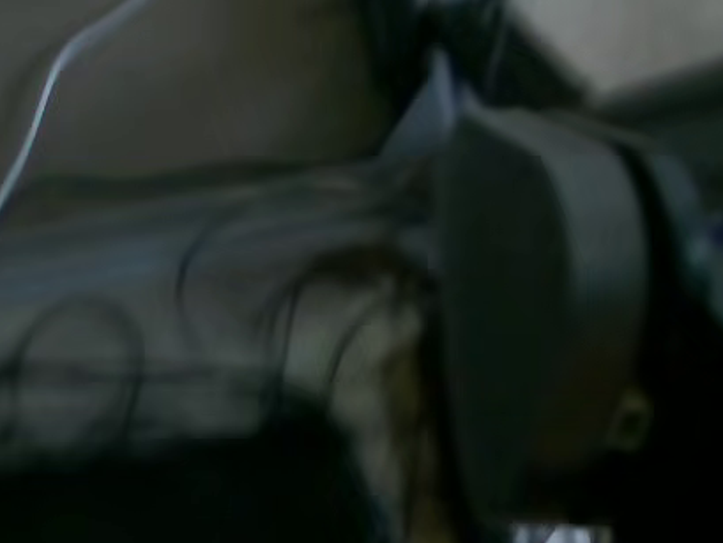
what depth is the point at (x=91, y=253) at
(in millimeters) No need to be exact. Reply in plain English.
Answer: That's 811 mm.
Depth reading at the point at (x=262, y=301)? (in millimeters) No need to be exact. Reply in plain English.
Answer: 821 mm from the camera.
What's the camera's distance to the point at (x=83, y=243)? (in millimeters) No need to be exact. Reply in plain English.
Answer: It's about 810 mm away.
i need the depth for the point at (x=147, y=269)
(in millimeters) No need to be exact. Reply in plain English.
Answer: 814 mm from the camera.
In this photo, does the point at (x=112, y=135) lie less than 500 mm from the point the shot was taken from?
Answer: no
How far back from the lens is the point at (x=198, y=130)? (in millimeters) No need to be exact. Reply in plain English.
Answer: Close to 808 mm.
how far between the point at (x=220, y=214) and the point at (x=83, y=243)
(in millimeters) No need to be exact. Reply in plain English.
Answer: Just about 121 mm.
